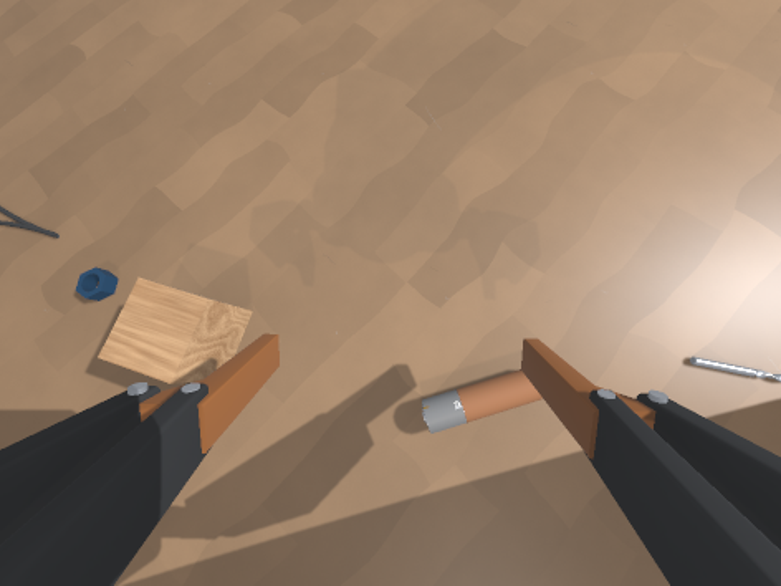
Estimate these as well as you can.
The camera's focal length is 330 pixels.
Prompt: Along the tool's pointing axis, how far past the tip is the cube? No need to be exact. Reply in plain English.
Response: The forward distance from the fingertips along the tool axis to the cube is 3 cm.

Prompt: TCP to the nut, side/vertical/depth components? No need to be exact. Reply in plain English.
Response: Getting the fingertips onto the nut requires moving 22 cm to the left, 1 cm up and 9 cm forward.

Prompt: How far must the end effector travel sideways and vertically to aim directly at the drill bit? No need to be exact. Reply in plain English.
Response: Centering the claw on the drill bit means moving it 20 cm to the right and 3 cm down.

